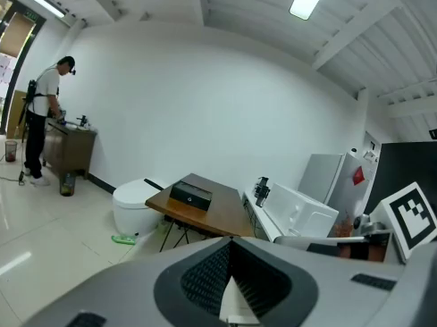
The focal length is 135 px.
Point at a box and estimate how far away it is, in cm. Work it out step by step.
Location: (188, 196)
Endpoints: (172, 188), (210, 203)
Span in pixels = sqrt((210 - 172)^2 + (203 - 188)^2) = 41 px
Physical span: about 23.3 cm
Depth = focal length * physical span / span in pixels = 135 * 23.3 / 41 = 76.7 cm
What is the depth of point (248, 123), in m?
1.498
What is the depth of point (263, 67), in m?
1.416
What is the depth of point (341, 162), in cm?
98.8
